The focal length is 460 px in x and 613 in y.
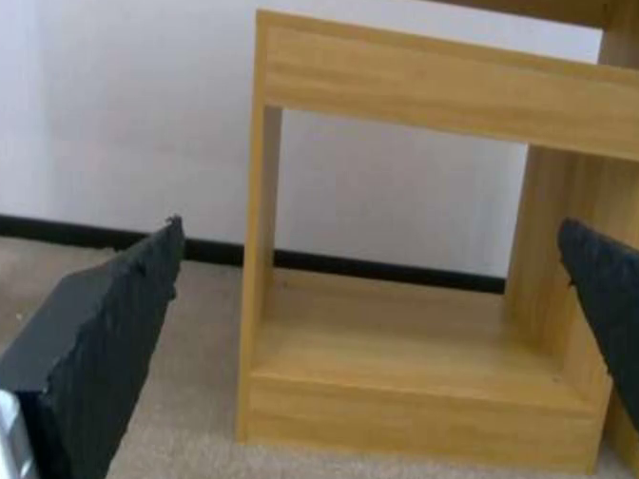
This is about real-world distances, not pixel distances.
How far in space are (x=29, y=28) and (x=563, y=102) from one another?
116.0cm

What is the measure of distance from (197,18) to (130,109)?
9.21 inches

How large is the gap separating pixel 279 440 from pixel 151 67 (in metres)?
0.78

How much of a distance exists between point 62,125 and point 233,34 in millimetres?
457

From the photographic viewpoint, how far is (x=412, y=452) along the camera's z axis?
64.0cm

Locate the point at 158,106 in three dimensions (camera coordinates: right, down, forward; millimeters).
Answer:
(-389, -241, 1132)

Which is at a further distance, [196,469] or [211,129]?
[211,129]

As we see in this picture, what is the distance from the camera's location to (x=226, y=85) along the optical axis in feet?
3.66

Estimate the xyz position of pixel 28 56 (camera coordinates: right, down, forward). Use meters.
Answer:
(-0.694, -0.328, 1.122)

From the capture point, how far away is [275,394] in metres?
0.63

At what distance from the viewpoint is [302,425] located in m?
0.63

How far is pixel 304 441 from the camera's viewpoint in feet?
2.10

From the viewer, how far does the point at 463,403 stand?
622mm

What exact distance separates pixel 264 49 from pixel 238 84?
0.61 meters

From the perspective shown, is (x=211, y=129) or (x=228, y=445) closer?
(x=228, y=445)

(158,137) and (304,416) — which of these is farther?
(158,137)

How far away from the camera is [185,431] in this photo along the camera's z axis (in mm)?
632

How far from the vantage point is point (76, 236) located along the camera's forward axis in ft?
3.90

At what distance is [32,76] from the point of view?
44.51 inches

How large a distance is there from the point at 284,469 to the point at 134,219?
77.2cm

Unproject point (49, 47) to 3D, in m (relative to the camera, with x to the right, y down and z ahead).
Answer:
(-0.639, -0.344, 1.116)
